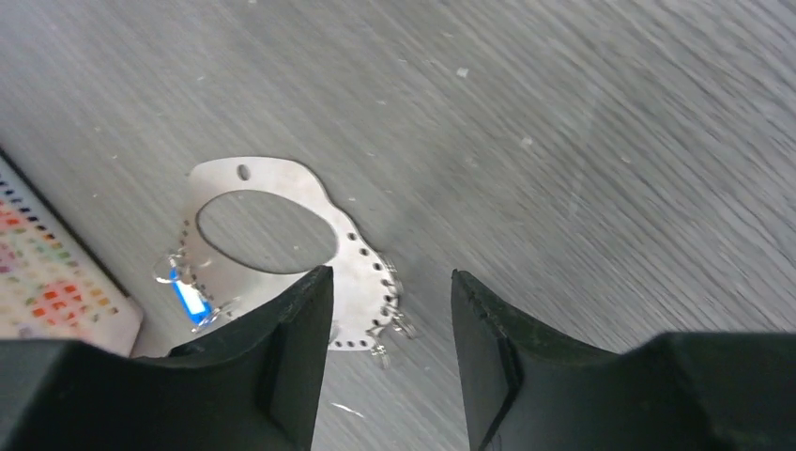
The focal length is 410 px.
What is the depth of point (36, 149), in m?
0.33
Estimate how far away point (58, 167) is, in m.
0.33
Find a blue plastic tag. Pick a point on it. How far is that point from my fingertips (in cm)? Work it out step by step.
Where the fingertips would meet: pixel (391, 276), depth ≈ 14.9 cm
Blue plastic tag: pixel (197, 307), depth ≈ 30.0 cm
Forward = object depth - fingertip depth = 30.0 - 14.9 = 15.1 cm
Right of the fingertips ≈ -14.6 cm
Down from the fingertips ≈ 4.1 cm
Total distance = √(forward² + right² + down²) = √(15.1² + (-14.6)² + 4.1²) = 21.4 cm
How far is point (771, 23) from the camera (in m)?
0.11
